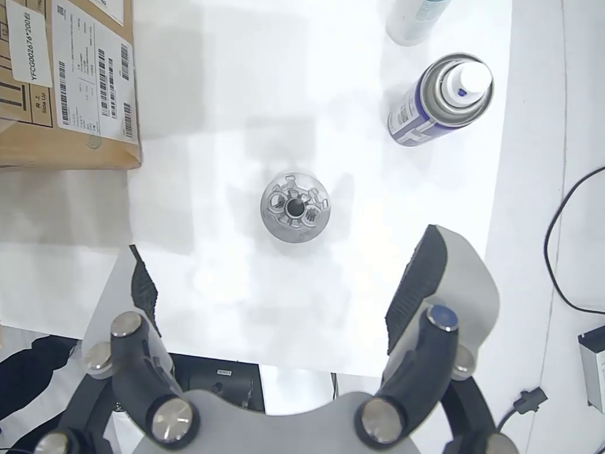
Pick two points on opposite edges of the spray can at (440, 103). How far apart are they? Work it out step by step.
Physical size: about 4.2 cm
Edge pixels: (416, 82), (467, 126)
Apparent size = sqrt((467 - 416)^2 + (126 - 82)^2) = 67 px
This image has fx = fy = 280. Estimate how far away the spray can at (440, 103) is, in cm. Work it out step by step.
Depth = focal length * physical size / apparent size = 280 * 4.2 / 67 = 17.6 cm
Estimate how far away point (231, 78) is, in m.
0.275
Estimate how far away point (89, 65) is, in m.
0.220
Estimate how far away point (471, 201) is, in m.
0.257
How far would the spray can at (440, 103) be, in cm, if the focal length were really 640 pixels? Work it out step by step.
Depth = focal length * physical size / apparent size = 640 * 4.2 / 67 = 40.1 cm
